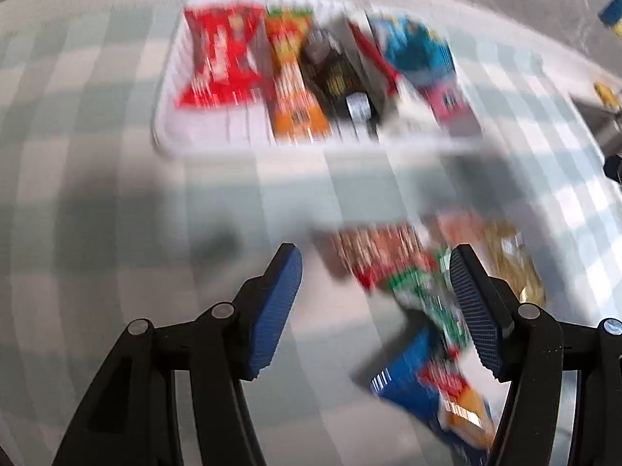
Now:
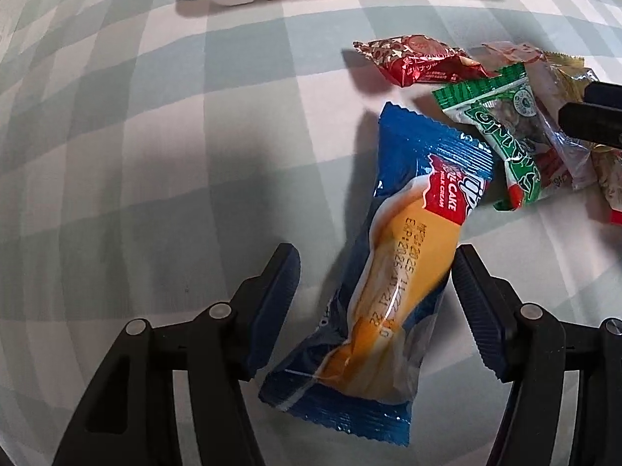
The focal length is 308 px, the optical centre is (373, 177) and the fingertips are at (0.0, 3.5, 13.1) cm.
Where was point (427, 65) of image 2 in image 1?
[389, 270]
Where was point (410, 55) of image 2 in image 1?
[377, 260]
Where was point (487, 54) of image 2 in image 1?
[434, 237]
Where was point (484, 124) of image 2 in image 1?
[427, 303]
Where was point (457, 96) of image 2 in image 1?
[407, 280]
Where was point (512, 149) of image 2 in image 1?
[449, 319]
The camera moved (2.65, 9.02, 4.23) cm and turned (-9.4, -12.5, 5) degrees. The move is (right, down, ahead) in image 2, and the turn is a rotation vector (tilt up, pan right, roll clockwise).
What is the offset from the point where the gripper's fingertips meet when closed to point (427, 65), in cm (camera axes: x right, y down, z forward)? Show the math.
In image 1: (389, 270)
Lens distortion: small
Without the rotation = (389, 270) rotated by (9.4, 12.5, -5) degrees = (463, 215)
Shift in y = 215 - 65 = 150 px
Pixels from centre = 215 - 177 = 38 px
Depth = (focal length * move down - pixels from centre * move ahead) / shift = (308 * 9.02 - 38 * 4.23) / 150 = (2778.16 - 160.74) / 150 = 2617.42 / 150 = 17.4 cm
Right of the camera ~ 3.2 cm
Down from the camera ~ -6.7 cm
From the fingertips = (right, down, depth) - fingertips = (3.2, -6.7, 17.4) - (0.0, 3.5, 13.1) = (3.2, -10.2, 4.3) cm
Between the fingers? no
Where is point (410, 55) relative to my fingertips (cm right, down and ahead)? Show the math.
In image 1: (377, 260)
Lens distortion: small
Without the rotation = (377, 260) rotated by (9.4, 12.5, -5) degrees = (450, 206)
Shift in y = 206 - 55 = 151 px
Pixels from centre = 206 - 177 = 29 px
Depth = (focal length * move down - pixels from centre * move ahead) / shift = (308 * 9.02 - 29 * 4.23) / 151 = (2778.16 - 122.67) / 151 = 2655.49 / 151 = 17.6 cm
Right of the camera ~ 2.2 cm
Down from the camera ~ -7.4 cm
From the fingertips = (right, down, depth) - fingertips = (2.2, -7.4, 17.6) - (0.0, 3.5, 13.1) = (2.2, -10.9, 4.5) cm
Between the fingers? no
